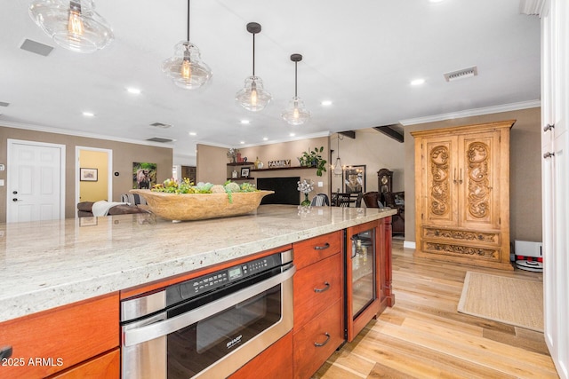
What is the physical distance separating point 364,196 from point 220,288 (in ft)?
20.7

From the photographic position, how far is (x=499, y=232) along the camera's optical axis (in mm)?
3705

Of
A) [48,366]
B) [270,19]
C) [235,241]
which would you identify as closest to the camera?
[48,366]

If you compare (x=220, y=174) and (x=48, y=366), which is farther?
(x=220, y=174)

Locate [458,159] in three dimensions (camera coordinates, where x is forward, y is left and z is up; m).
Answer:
(3.98, -2.58, 0.45)

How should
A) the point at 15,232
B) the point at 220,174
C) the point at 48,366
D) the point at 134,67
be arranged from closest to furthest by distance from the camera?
the point at 48,366, the point at 15,232, the point at 134,67, the point at 220,174

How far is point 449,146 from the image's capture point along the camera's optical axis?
13.3 feet

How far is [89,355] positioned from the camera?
0.62 meters

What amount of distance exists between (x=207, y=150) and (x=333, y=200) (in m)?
3.92

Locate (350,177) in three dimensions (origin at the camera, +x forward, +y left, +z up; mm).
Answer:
(8945, -2210, 386)

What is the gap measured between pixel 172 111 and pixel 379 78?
324cm

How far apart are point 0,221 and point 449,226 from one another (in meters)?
8.25

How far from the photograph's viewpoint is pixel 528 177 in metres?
3.91

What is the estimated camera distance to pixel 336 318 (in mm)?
1652

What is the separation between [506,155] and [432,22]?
262cm

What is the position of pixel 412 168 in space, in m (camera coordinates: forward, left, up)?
(4.85, -2.31, 0.39)

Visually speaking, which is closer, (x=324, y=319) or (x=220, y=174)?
(x=324, y=319)

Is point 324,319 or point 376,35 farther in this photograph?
point 376,35

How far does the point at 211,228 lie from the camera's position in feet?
4.34

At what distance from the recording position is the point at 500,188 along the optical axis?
3723 mm

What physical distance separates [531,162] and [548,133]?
298 centimetres

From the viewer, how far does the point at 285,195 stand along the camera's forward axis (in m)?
6.89

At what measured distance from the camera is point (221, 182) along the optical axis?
792 centimetres
